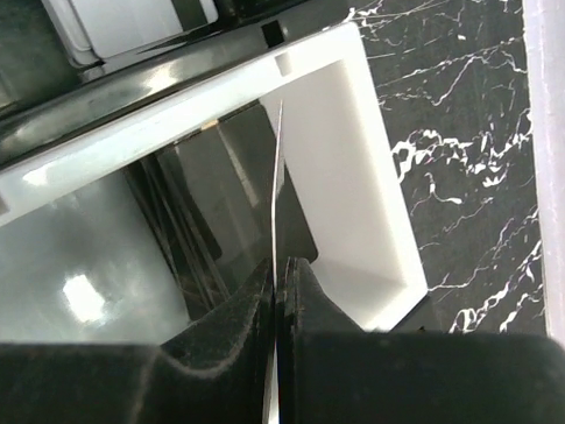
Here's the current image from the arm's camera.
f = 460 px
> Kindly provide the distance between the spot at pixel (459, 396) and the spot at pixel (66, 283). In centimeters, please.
About 18.7 cm
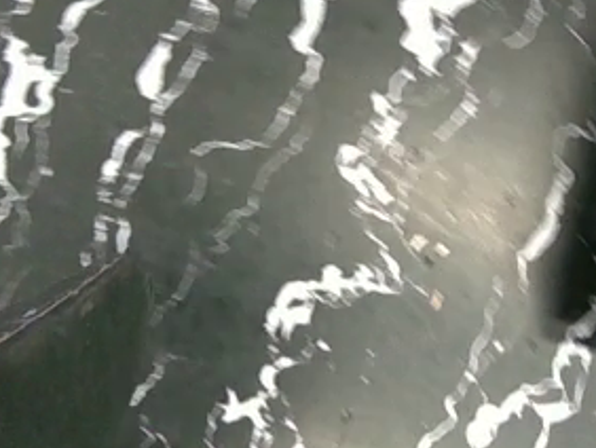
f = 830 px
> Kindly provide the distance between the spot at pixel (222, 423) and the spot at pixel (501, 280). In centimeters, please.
About 14.5 cm
